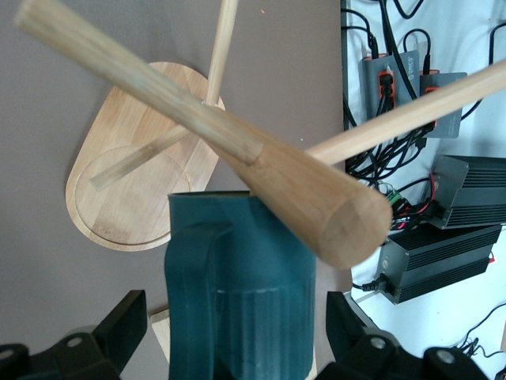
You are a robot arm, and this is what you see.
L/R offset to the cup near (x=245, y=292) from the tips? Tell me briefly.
Close to 0.6 centimeters to the right.
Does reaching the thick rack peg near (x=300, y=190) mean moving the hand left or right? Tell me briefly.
Should be right.
